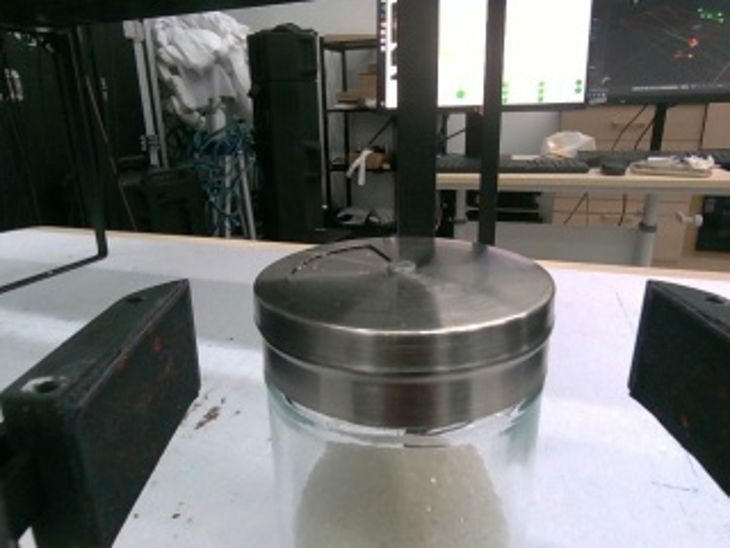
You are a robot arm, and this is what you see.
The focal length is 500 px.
Prompt: which one closer to camera, point column 140, row 94 or point column 65, row 357?
(A) point column 140, row 94
(B) point column 65, row 357
Response: (B) point column 65, row 357

Prompt: Less than 8.1 centimetres between the lens and point column 222, row 473?
(A) Yes
(B) No
Response: (B) No

Prompt: How far back from the lens is point column 560, row 240?
(A) 540.6 centimetres
(B) 290.6 centimetres
(C) 84.0 centimetres
(D) 156.2 centimetres
Response: (D) 156.2 centimetres

